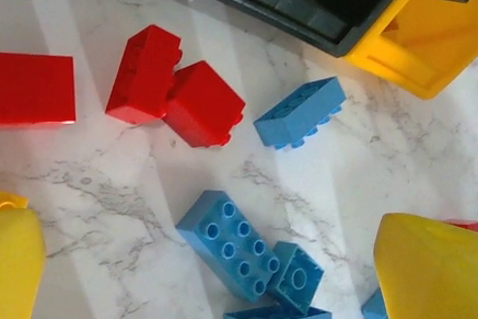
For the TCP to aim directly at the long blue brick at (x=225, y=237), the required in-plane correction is 0.4 inches right and 4.7 inches down.
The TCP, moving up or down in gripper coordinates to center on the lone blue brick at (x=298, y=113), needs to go 2.9 inches down.
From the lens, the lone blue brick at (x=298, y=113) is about 11.1 inches away.
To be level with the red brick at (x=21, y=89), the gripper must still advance 3.7 inches.
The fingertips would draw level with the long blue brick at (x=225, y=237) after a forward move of 4.3 inches.
